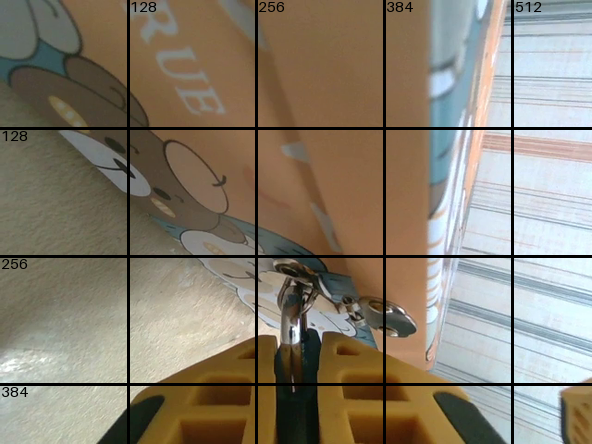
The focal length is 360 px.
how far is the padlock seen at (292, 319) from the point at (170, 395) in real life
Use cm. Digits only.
2.7

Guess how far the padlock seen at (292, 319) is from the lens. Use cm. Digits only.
7.7

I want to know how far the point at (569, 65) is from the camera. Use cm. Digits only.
59.5

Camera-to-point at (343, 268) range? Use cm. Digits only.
7.0

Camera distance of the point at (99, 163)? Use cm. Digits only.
7.7

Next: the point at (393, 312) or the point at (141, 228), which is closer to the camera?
point at (393, 312)

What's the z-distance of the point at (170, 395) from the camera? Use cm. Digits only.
6.4

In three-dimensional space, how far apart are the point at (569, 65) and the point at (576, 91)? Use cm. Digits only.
4.7

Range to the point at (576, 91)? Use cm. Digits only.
58.7

